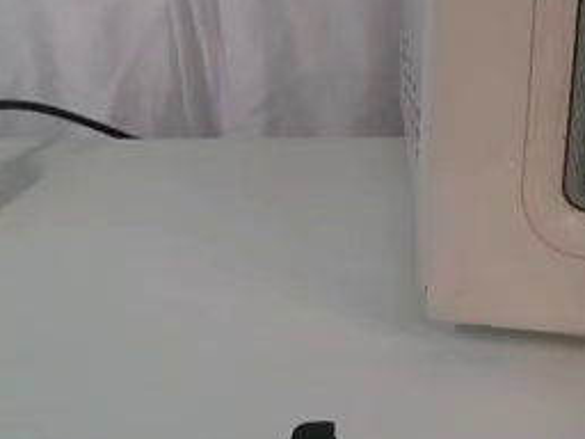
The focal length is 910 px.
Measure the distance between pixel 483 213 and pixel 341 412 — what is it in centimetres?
9.6

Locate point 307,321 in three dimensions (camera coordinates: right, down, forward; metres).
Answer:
(0.008, 0.046, 0.428)

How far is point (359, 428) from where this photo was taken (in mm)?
356

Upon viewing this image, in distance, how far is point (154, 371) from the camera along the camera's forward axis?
1.322ft

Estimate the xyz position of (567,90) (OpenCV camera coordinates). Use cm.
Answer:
(10.7, -5.0, 34.0)

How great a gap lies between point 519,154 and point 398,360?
0.345 ft

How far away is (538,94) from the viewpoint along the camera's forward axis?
0.341 metres

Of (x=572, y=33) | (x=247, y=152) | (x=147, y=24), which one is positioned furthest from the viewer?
(x=147, y=24)

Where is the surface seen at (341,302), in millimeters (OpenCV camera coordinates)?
(24, 39, 440)

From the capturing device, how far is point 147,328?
1.420ft

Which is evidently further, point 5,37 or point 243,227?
point 5,37

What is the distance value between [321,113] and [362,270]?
25.8cm

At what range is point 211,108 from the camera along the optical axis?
70.3 cm

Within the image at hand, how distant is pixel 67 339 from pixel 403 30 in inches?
13.56

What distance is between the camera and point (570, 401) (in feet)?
1.177

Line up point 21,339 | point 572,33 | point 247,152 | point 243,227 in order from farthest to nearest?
point 247,152 > point 243,227 > point 21,339 > point 572,33

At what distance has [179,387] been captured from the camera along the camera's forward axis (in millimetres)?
391

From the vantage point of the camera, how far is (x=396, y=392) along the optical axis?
0.375 metres

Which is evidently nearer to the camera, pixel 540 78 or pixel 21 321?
pixel 540 78

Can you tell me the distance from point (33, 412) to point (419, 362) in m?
0.154

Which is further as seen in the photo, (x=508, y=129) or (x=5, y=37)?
(x=5, y=37)

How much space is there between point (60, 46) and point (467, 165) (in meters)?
0.420

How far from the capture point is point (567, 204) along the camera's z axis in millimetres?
363
